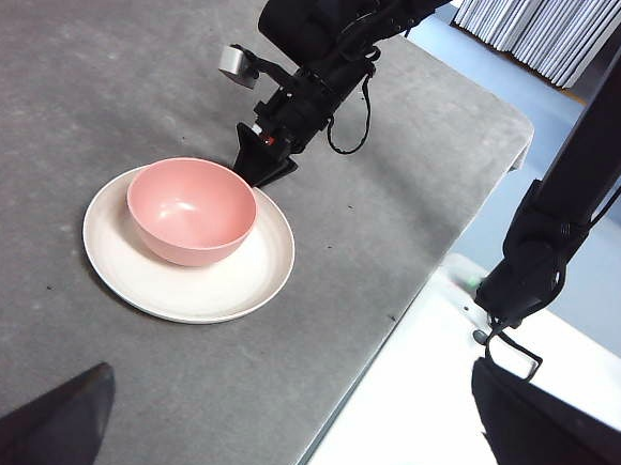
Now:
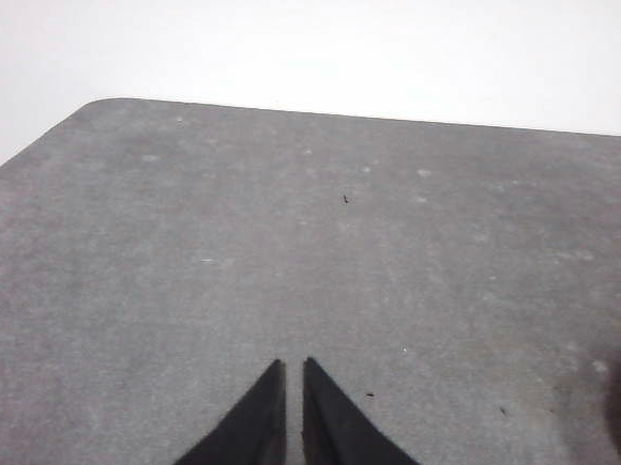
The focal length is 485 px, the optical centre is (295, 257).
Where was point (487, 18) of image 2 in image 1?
out of view
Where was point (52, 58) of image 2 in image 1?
out of view
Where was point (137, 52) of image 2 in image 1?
out of view
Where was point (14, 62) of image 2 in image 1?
out of view
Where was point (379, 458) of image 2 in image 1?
on the gripper
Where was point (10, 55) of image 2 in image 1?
out of view
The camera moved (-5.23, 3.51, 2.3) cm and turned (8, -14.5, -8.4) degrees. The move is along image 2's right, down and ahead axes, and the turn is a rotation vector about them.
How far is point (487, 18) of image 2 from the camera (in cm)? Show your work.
In image 1: out of view, so can't triangulate
Estimated depth ≈ 64.0 cm
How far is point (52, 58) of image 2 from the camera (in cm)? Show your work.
In image 1: out of view, so can't triangulate
Estimated depth ≈ 68.3 cm
